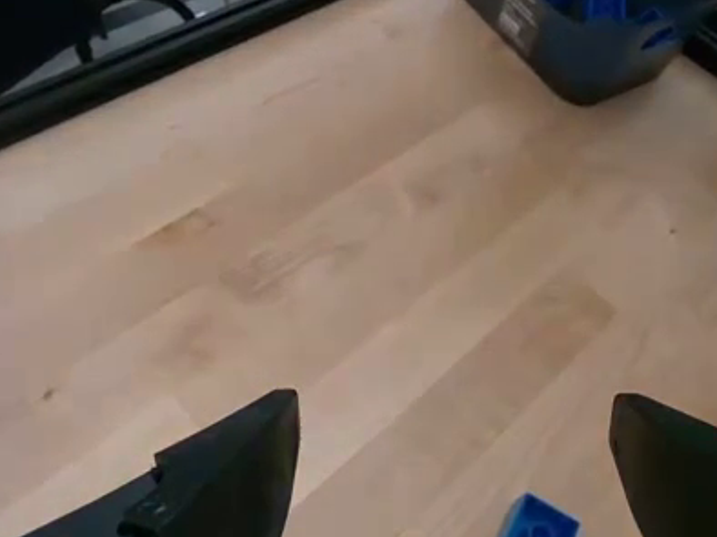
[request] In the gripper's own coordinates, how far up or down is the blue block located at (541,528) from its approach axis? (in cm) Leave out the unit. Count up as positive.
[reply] -15.1
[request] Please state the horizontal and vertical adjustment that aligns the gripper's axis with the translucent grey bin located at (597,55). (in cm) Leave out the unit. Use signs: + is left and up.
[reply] (-14.1, 9.4)
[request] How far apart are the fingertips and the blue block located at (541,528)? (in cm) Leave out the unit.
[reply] 22.7
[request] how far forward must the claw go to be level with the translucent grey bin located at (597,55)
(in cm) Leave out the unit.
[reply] 39.3
